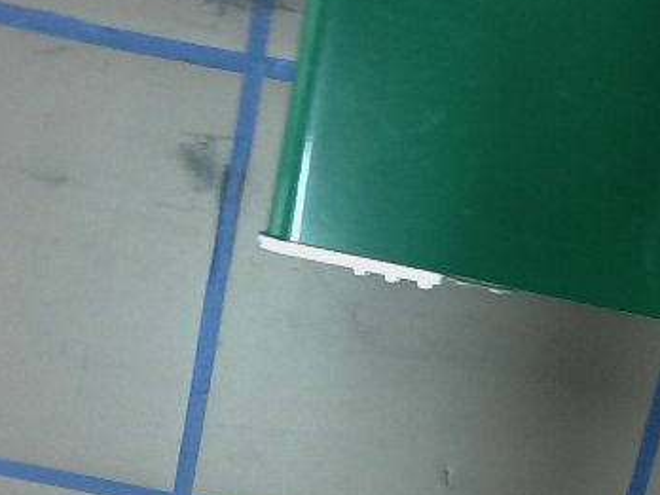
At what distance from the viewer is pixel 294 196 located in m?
0.38

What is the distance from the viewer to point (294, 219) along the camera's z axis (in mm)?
381

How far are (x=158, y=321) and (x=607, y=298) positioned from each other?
0.760ft

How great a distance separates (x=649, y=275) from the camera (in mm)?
373

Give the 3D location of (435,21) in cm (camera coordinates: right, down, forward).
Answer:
(4.4, -9.4, 36.6)

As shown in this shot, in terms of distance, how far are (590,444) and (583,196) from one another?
0.16 metres

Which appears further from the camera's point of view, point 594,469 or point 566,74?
point 594,469

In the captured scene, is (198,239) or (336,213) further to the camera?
(198,239)

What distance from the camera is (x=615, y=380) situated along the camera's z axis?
0.45 m

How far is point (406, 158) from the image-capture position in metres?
0.38

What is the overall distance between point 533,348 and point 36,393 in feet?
0.87

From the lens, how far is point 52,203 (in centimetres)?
46.5

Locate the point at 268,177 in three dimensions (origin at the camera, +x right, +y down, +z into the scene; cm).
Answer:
(-3.1, -3.5, 45.1)

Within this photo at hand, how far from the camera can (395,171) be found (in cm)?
37.7

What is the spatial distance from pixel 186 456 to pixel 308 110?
0.693ft

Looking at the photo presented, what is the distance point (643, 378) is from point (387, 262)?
0.17m

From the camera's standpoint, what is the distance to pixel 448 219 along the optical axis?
377 millimetres

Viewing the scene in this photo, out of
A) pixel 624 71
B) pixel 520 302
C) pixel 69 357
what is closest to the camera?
pixel 624 71

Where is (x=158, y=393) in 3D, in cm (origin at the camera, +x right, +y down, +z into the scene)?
(-9.0, 7.8, 47.7)

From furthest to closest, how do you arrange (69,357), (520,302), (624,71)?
1. (69,357)
2. (520,302)
3. (624,71)

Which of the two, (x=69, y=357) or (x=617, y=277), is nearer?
(x=617, y=277)

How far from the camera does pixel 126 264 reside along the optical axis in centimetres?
46.6

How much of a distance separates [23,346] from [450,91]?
0.27m
